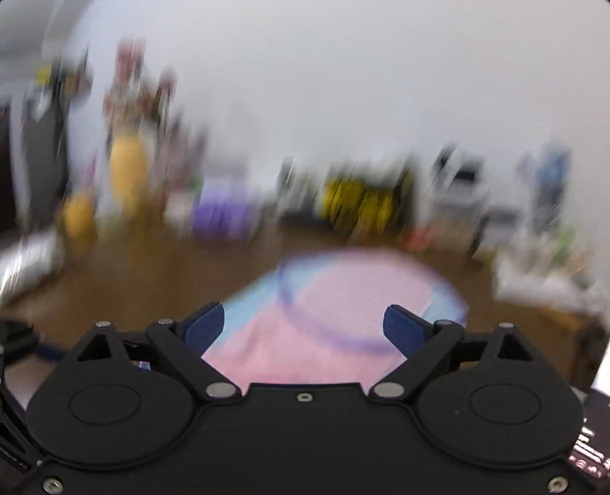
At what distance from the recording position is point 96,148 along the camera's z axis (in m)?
1.477

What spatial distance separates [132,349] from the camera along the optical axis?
7.1 centimetres

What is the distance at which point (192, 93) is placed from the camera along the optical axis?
35.23 inches

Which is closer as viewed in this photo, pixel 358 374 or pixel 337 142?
pixel 358 374

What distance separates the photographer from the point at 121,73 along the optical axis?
632 millimetres

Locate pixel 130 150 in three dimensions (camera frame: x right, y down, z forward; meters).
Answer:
(-0.527, -0.269, 0.721)

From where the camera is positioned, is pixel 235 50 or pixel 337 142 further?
pixel 235 50

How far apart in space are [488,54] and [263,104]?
1.992 ft

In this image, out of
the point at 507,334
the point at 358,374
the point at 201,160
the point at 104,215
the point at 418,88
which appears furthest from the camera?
the point at 201,160

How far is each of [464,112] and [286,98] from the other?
45.8 cm

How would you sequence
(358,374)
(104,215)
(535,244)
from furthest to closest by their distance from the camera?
(104,215) > (535,244) > (358,374)

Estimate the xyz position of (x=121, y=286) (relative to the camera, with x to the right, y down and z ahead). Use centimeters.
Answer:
(-28.1, 7.4, 37.1)

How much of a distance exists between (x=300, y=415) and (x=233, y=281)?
38.5 cm

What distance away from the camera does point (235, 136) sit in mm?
834

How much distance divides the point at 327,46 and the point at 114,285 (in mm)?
703

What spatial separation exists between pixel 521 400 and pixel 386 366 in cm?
23.5

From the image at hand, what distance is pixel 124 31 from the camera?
1.085 meters

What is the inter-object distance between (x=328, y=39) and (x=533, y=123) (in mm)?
525

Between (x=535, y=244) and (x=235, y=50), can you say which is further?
(x=235, y=50)

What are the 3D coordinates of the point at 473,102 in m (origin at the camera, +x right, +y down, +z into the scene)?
(0.351, -0.282, 0.469)

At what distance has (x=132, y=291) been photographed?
0.362 meters

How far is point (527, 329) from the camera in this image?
0.295 metres

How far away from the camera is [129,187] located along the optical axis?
2.313ft
